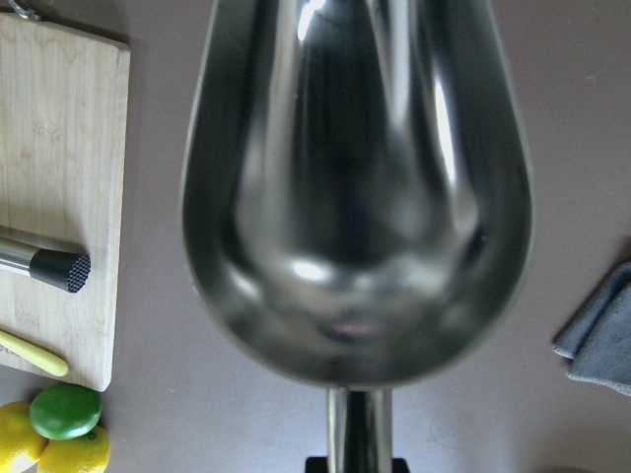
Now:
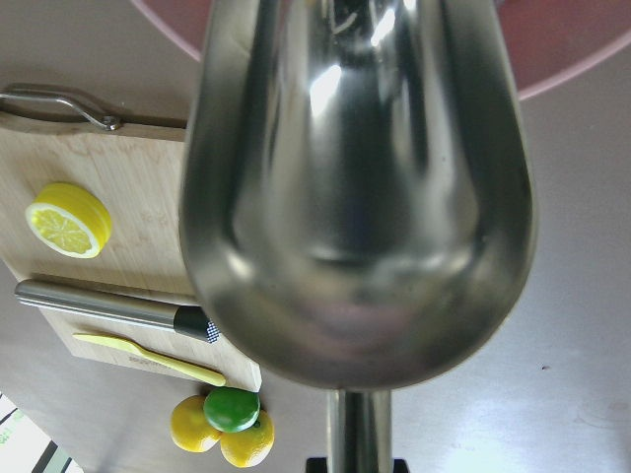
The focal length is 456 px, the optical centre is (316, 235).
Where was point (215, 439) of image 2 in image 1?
[33, 459]
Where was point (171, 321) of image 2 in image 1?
[27, 262]
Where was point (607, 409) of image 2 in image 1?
[458, 422]
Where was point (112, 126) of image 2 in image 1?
[35, 16]
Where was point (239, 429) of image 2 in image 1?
[69, 435]
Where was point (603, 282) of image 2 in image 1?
hidden
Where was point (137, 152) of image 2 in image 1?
[53, 47]
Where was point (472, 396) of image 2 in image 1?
hidden
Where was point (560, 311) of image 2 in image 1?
hidden
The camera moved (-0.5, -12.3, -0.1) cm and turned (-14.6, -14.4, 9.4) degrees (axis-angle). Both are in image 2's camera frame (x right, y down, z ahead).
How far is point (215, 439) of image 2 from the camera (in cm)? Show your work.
In image 1: (33, 459)
Lens distortion: small
Corrected for the turn = (33, 459) rotated by (14.6, 14.4, -9.4) degrees = (213, 340)
Shift in y = 340 - 439 = -99 px
Pixels from centre = 340 - 235 = 105 px
Depth = (focal length * move down - pixels from centre * move ahead) / shift = (456 * (-12.3) - 105 * (-0.1)) / (-99) = (-5608.8 - (-10.5)) / (-99) = -5598.3 / (-99) = 56.5 cm
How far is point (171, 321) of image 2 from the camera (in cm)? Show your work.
In image 1: (27, 262)
Lens distortion: small
Corrected for the turn = (27, 262) rotated by (14.6, 14.4, -9.4) degrees = (165, 182)
Shift in y = 182 - 321 = -139 px
Pixels from centre = 182 - 235 = -53 px
Depth = (focal length * move down - pixels from centre * move ahead) / shift = (456 * (-12.3) - (-53) * (-0.1)) / (-139) = (-5608.8 - 5.3) / (-139) = -5614.1 / (-139) = 40.4 cm
